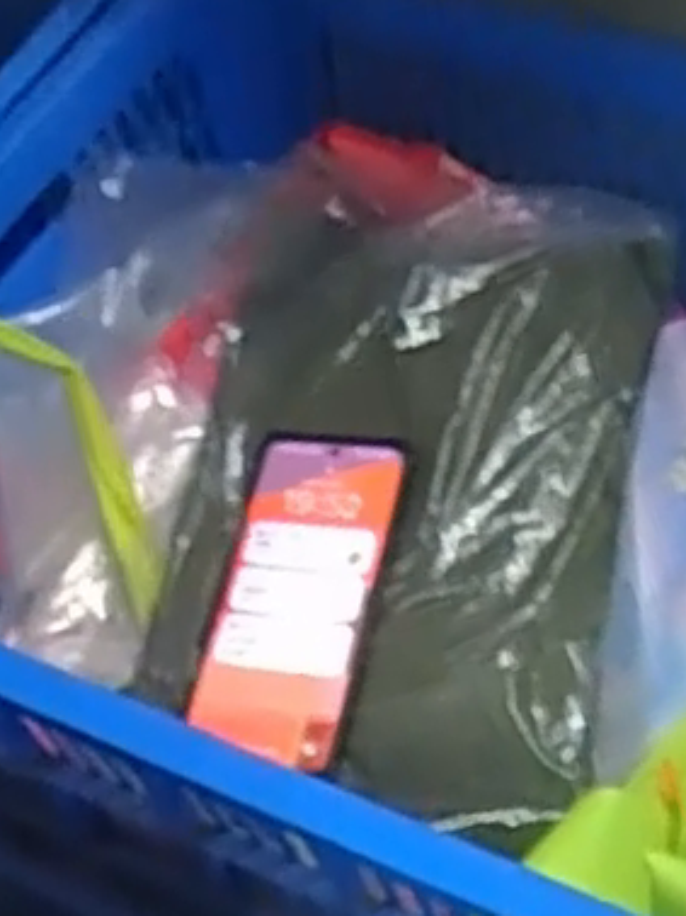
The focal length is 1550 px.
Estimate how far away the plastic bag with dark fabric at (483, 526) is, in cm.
74.9
